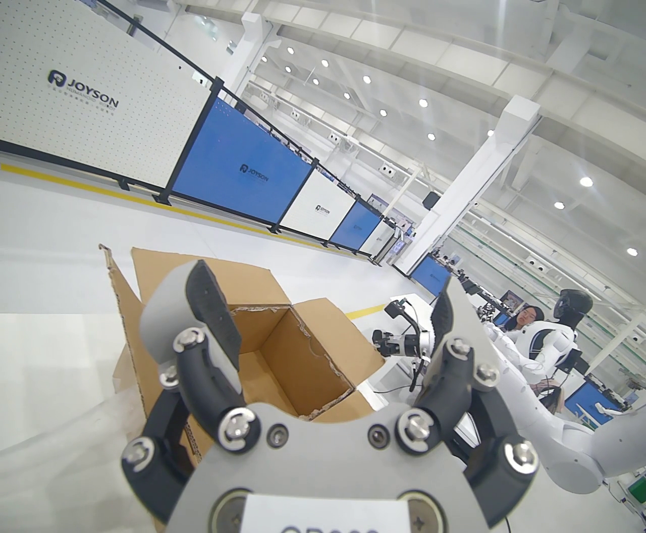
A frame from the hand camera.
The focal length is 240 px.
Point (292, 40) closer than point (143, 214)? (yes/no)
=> no
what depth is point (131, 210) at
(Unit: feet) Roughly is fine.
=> 6 feet
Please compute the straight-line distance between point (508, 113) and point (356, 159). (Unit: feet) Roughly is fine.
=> 16 feet
